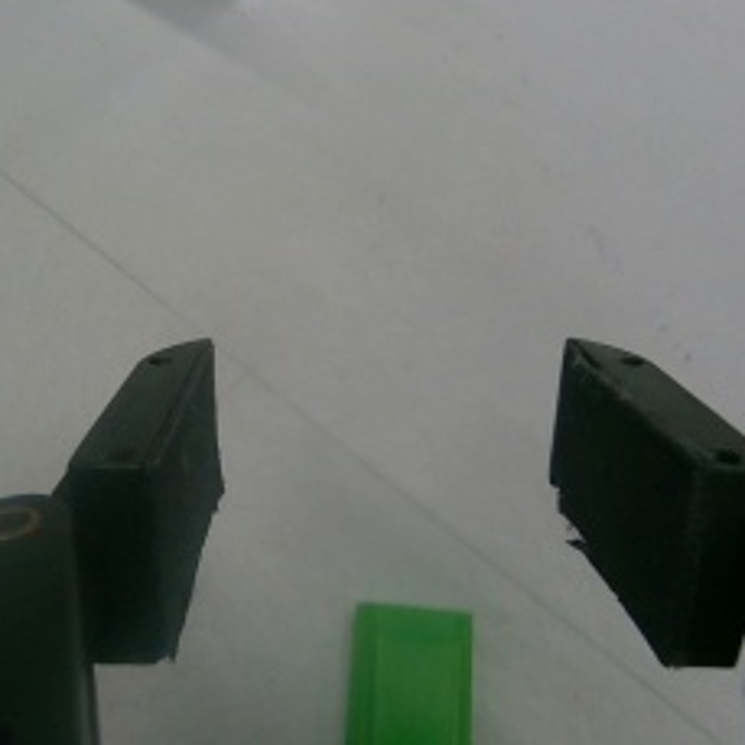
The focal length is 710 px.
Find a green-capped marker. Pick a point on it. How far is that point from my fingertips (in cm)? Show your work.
Where the fingertips would meet: pixel (380, 395), depth ≈ 11.2 cm
Green-capped marker: pixel (414, 642), depth ≈ 14.2 cm
Ahead = object depth - fingertip depth = 14.2 - 11.2 = 3.0 cm
Right of the fingertips ≈ 0.9 cm
Down from the fingertips ≈ 5.1 cm
Distance = √(ahead² + right² + down²) = √(3.0² + 0.9² + 5.1²) = 6.0 cm
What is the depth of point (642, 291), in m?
0.18
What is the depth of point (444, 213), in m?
0.19
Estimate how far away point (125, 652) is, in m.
0.07
